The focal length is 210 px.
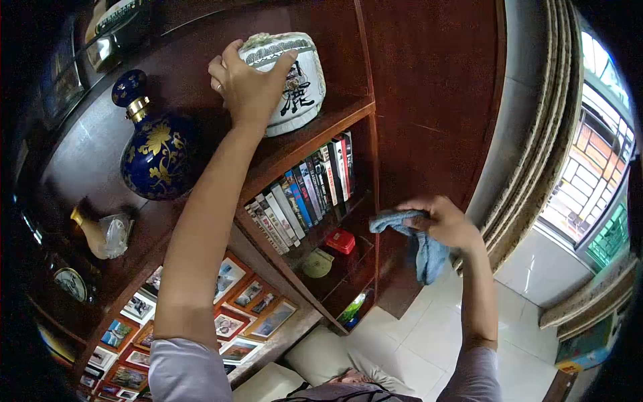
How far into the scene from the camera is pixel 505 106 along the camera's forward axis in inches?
29.10

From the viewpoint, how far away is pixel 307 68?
0.894 feet

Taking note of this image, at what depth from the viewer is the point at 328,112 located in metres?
0.371

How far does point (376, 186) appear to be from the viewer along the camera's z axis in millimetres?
592

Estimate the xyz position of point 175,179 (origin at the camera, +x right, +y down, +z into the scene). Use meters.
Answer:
(-0.218, -0.036, 0.227)

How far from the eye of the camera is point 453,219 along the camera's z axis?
275mm

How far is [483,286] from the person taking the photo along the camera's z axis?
0.246 meters

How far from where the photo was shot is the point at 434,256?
326 millimetres

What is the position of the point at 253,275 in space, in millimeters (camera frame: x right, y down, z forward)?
(-262, 238, 639)

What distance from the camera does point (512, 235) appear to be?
3.101 ft

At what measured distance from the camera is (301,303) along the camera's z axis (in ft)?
3.320

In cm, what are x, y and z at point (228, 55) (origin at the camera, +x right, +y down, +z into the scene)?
(-14.1, -20.7, 20.1)
